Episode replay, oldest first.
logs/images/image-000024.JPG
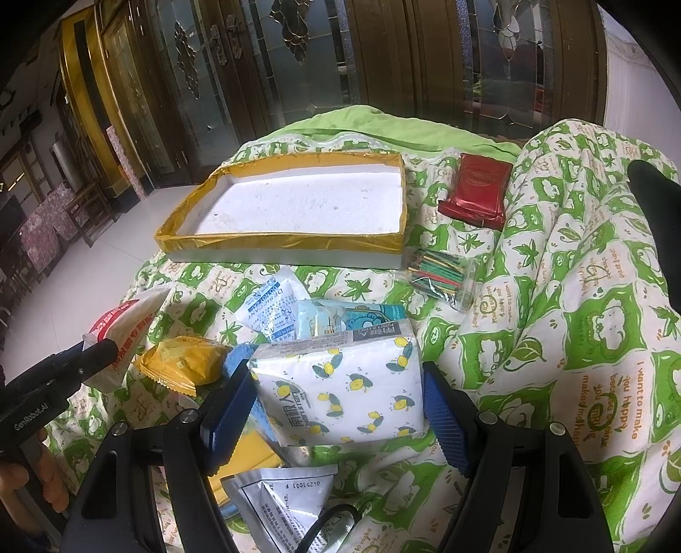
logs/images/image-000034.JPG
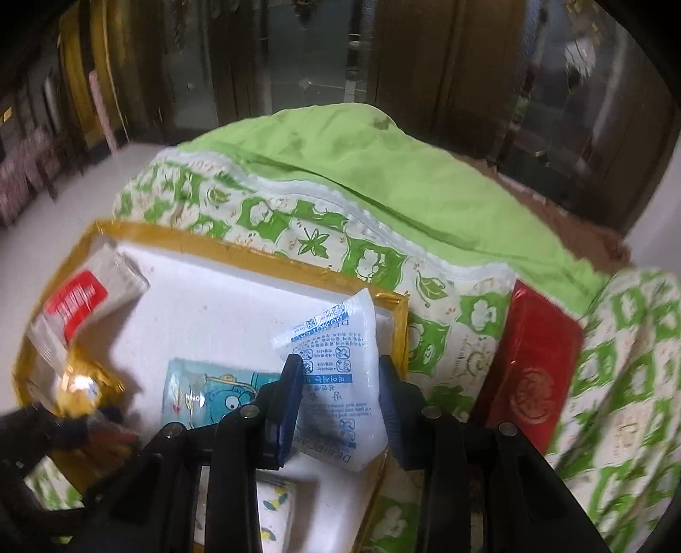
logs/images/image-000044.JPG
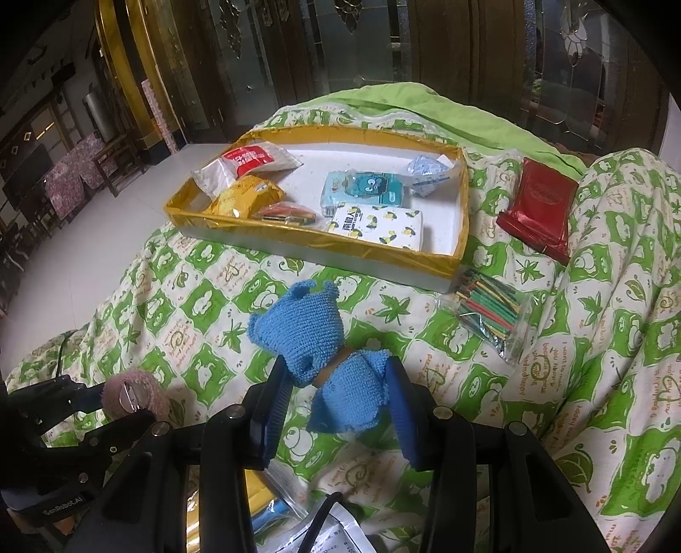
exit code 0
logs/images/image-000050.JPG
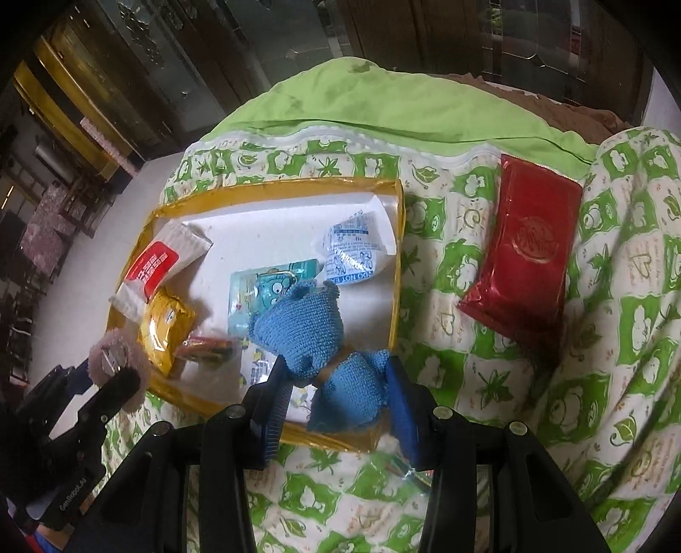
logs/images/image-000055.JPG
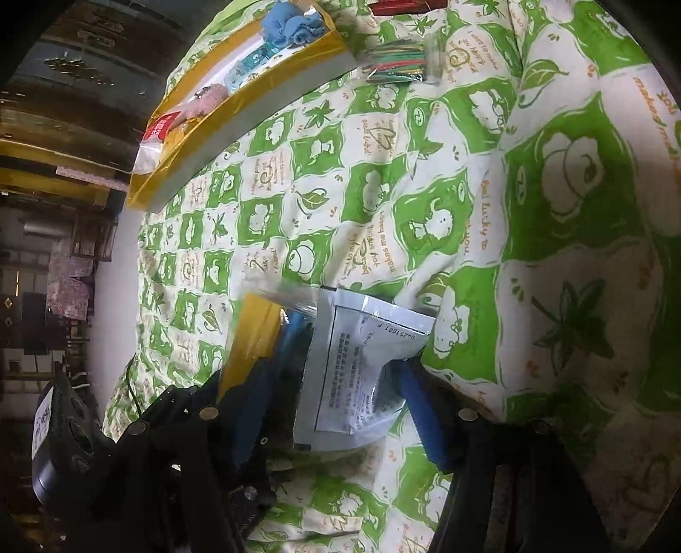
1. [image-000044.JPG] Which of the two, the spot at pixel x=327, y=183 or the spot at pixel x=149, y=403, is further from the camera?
The spot at pixel x=327, y=183.
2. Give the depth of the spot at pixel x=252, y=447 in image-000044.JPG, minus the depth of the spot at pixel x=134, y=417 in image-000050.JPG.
-0.142 m.
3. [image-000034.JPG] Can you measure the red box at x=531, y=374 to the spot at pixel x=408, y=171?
Approximately 0.203 m.
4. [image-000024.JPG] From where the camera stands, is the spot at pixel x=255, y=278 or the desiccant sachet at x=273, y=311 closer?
The desiccant sachet at x=273, y=311.
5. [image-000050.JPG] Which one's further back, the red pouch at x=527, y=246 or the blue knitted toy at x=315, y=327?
The red pouch.
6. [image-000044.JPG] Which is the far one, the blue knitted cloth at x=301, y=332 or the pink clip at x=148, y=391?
The pink clip.
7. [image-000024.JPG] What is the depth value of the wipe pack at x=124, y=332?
Approximately 0.156 m.
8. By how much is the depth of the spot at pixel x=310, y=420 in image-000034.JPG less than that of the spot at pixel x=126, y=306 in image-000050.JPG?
0.100 m.
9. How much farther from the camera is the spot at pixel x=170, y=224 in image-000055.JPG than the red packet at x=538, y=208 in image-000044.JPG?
0.049 m.
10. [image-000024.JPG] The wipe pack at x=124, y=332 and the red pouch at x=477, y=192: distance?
Approximately 0.384 m.
